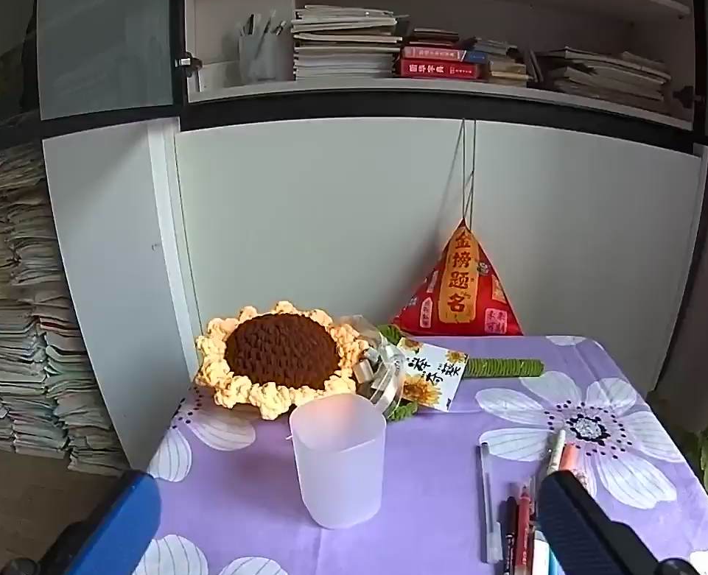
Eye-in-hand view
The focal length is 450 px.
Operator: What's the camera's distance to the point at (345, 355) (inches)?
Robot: about 20.8 in
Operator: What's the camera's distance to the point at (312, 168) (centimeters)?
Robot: about 76.3 cm
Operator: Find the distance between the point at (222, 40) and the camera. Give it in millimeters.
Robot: about 748 mm
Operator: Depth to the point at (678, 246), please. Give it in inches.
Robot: about 31.6 in
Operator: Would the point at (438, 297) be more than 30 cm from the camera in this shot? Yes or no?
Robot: yes
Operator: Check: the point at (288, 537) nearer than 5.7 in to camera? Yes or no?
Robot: no
